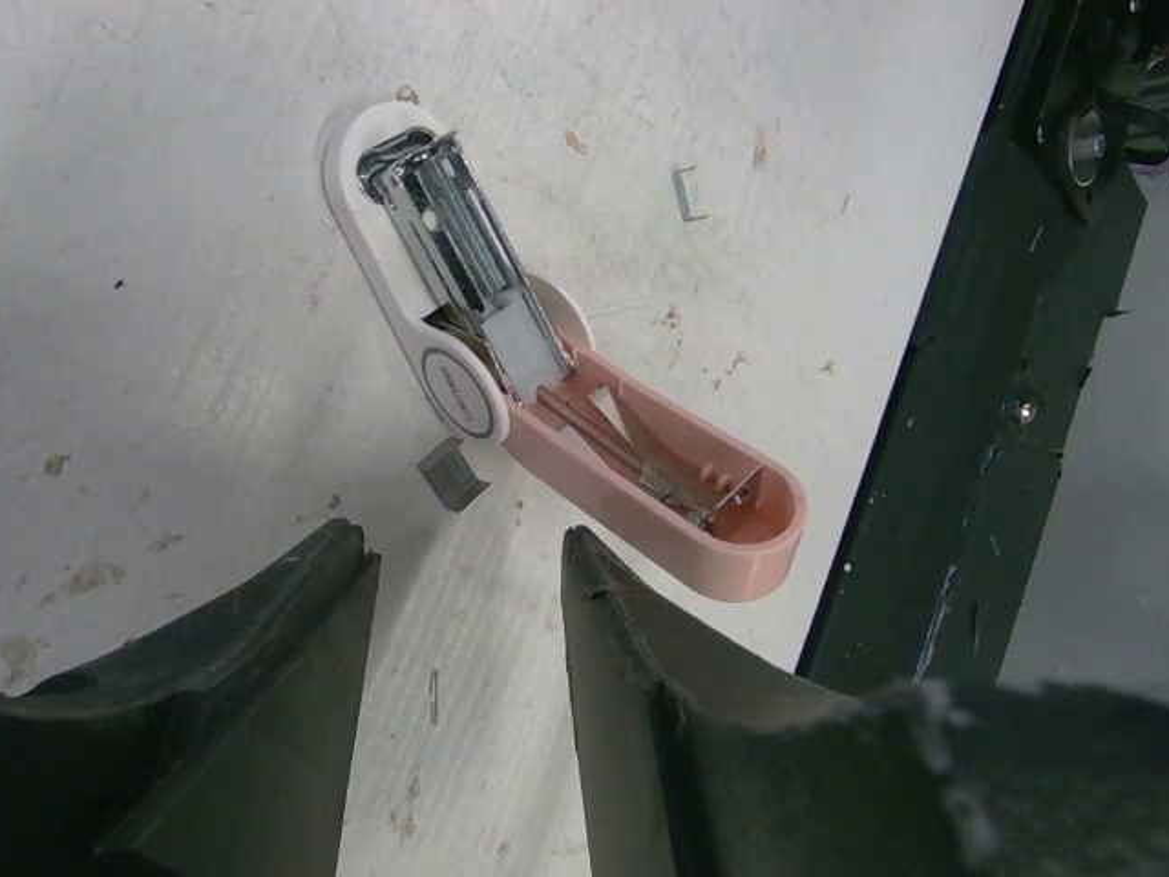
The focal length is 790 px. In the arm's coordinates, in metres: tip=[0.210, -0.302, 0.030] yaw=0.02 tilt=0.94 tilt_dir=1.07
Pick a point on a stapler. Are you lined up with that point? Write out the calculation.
Stapler: at (695, 497)
Where the gripper would land if lowered straight down: (406, 517)
Error right in the image: about 0.024 m
Error up in the image: about 0.011 m
Image right, in the arm's axes = (cos(yaw), sin(yaw)) = (cos(0.02), sin(0.02)) = (1.000, 0.020)
Image up, in the arm's axes = (-sin(yaw), cos(yaw)) = (-0.020, 1.000)
Move = error right * image right + error up * image up = 0.024 * (1.000, 0.020) + 0.011 * (-0.020, 1.000) = (0.024, 0.011) m
New position = tip + move = (0.210, -0.302) + (0.024, 0.011) = (0.234, -0.291) m
Length of the move = sqrt(0.024^2 + 0.011^2) = 0.026 m
Lined up (within 0.02 m)? 0.026 >= 0.02, so no
